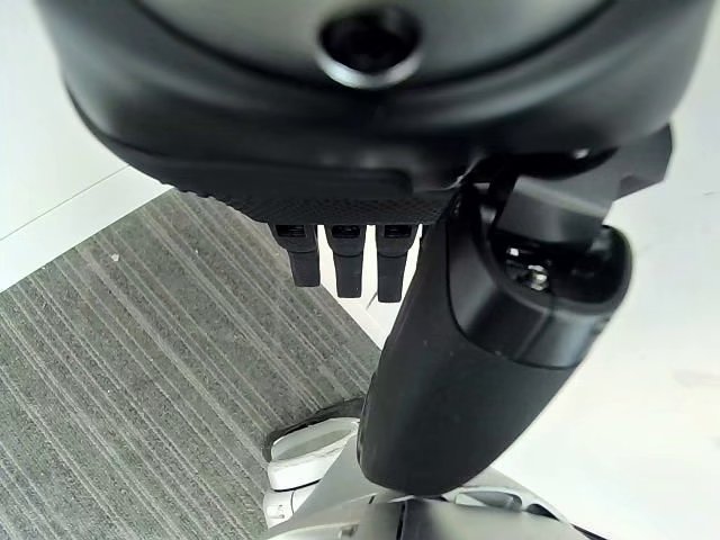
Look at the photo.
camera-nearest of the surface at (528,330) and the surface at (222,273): the surface at (528,330)
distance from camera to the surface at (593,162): 5 cm
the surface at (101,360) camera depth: 52 cm
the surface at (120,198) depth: 55 cm
